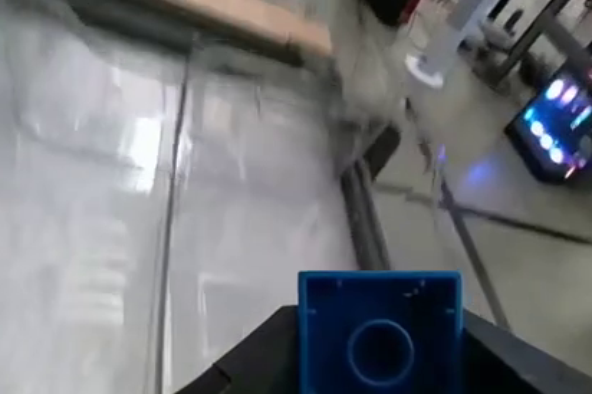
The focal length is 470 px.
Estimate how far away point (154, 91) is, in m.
0.39
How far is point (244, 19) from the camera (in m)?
0.53
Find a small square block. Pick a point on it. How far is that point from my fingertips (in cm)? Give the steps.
Where the fingertips would meet: pixel (362, 334), depth ≈ 10.9 cm
Small square block: pixel (380, 353), depth ≈ 9.1 cm
Forward = object depth - fingertip depth = 9.1 - 10.9 = -1.8 cm
Right of the fingertips ≈ 0.2 cm
Down from the fingertips ≈ 0.1 cm
Total distance = √(forward² + right² + down²) = √((-1.8)² + 0.2² + 0.1²) = 1.8 cm
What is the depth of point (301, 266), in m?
0.34
